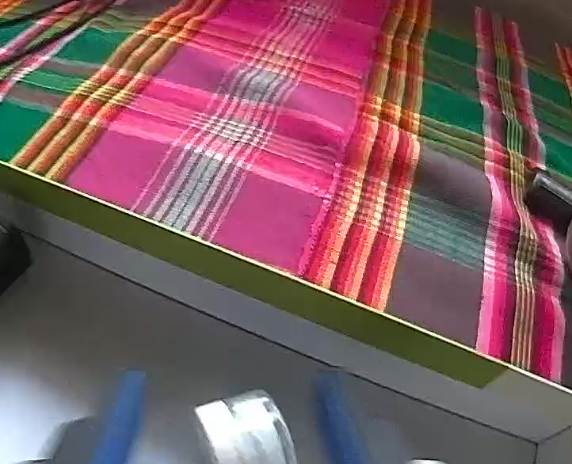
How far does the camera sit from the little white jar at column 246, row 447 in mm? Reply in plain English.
Maybe 103 mm.
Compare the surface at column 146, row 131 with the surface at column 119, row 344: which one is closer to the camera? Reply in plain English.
I'd say the surface at column 119, row 344.
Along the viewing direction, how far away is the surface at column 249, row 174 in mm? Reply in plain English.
About 190 mm from the camera.
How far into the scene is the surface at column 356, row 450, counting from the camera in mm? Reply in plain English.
It's 84 mm away.
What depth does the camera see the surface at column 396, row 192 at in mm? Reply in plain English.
The depth is 198 mm.
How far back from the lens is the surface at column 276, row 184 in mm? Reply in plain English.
189 mm, roughly.
